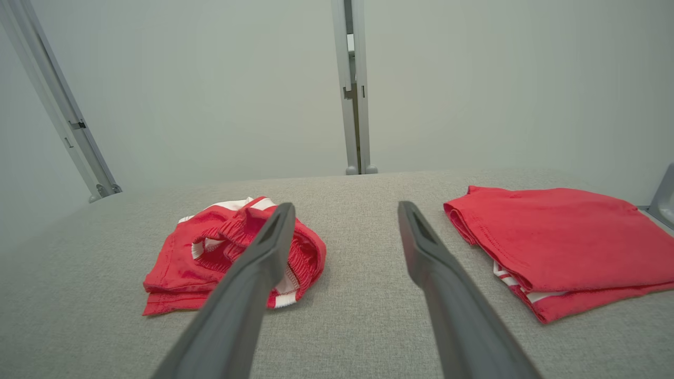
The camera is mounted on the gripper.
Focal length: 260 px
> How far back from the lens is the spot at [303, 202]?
44.3cm
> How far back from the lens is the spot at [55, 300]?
30.4cm
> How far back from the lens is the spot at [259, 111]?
87.4cm
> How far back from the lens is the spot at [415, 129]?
84.1cm
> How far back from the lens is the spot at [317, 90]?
82.6cm
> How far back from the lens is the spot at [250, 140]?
92.3cm
